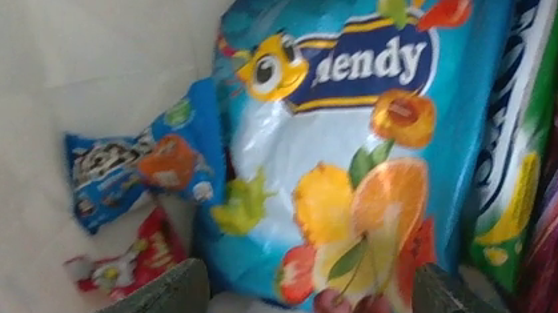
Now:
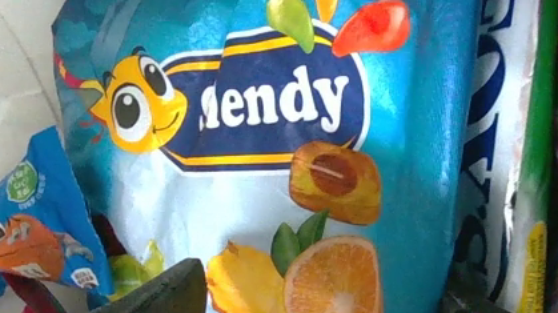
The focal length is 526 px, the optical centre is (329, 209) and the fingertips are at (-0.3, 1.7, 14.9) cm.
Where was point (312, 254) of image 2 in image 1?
[377, 173]
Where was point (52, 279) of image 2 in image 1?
[179, 188]
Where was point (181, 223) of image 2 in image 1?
[285, 150]
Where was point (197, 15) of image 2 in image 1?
[328, 10]
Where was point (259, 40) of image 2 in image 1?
[368, 22]
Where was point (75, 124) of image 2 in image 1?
[222, 82]
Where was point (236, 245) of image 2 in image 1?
[323, 165]
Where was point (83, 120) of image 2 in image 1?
[229, 79]
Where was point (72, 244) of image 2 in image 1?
[202, 162]
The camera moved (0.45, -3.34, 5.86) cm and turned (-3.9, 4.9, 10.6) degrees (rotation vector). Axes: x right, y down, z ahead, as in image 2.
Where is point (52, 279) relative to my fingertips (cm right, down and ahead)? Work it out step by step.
Match in image 1: (179, 188)
Lens distortion: small
With the camera's turn undone = (179, 188) rotated by (3.9, -4.9, -10.6) degrees = (124, 184)
Parallax in y = 184 - 279 = -95 px
Pixels from centre = 184 - 209 = -25 px
Depth = (focal length * move down - pixels from centre * move ahead) / parallax = (526 * (-3.34) - (-25) * 5.86) / (-95) = (-1756.84 - (-146.5)) / (-95) = -1610.34 / (-95) = 17.0 cm
Right of the camera = (x - centre x) * depth / focal length = (52 - 329) * 17.0 / 526 = -9.0 cm
Down from the camera = (y - centre y) * depth / focal length = (279 - 209) * 17.0 / 526 = 2.3 cm
Offset = (right, down, depth) - fingertips = (-9.0, 2.3, 17.0) - (-0.3, 1.7, 14.9) = (-8.7, 0.6, 2.1) cm
Between the fingers? no
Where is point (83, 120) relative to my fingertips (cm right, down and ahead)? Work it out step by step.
Match in image 1: (229, 79)
Lens distortion: small
With the camera's turn undone = (229, 79) rotated by (3.9, -4.9, -10.6) degrees = (153, 63)
Parallax in x = 153 - 83 = 70 px
Pixels from centre = 153 - 329 = -176 px
Depth = (focal length * move right - pixels from centre * move ahead) / parallax = (526 * 0.45 - (-176) * 5.86) / 70 = (236.7 - (-1031.36)) / 70 = 1268.06 / 70 = 18.1 cm
Right of the camera = (x - centre x) * depth / focal length = (83 - 329) * 18.1 / 526 = -8.5 cm
Down from the camera = (y - centre y) * depth / focal length = (120 - 209) * 18.1 / 526 = -3.1 cm
Offset = (right, down, depth) - fingertips = (-8.5, -3.1, 18.1) - (-0.3, 1.7, 14.9) = (-8.2, -4.8, 3.2) cm
Between the fingers? no
